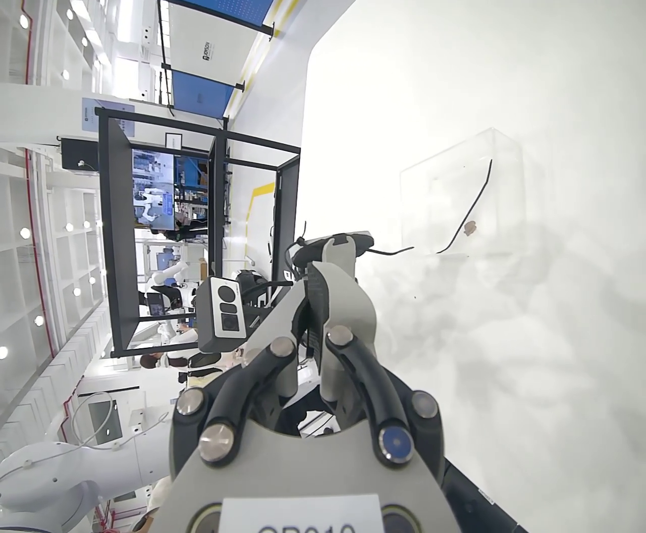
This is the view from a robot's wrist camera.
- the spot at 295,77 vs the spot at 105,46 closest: spot at 295,77
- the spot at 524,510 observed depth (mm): 176
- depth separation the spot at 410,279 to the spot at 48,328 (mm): 2682
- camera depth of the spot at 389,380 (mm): 71
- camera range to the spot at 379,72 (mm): 333
